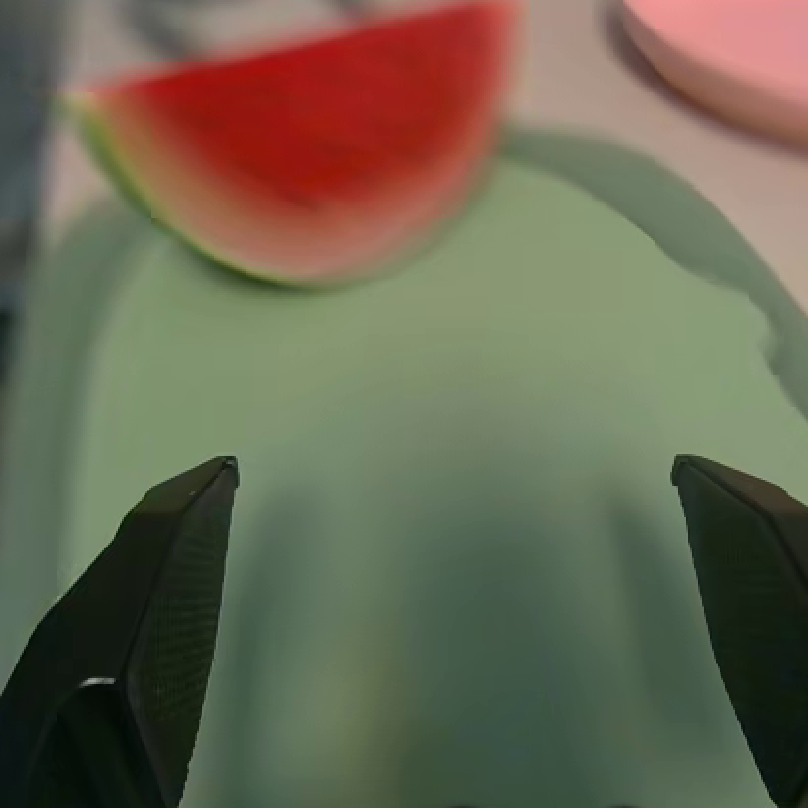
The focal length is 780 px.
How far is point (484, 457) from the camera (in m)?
0.191
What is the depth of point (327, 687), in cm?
15.8
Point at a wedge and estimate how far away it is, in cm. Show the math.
Pixel: (307, 144)
Opposite edges: (291, 43), (348, 278)
Apparent span = √((348 − 291)² + (278 − 43)²) = 242 px
Actual span ≈ 6.3 cm
Depth = focal length × actual span / apparent span = 780 × 6.3 / 242 = 20.3 cm
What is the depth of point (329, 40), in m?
0.198
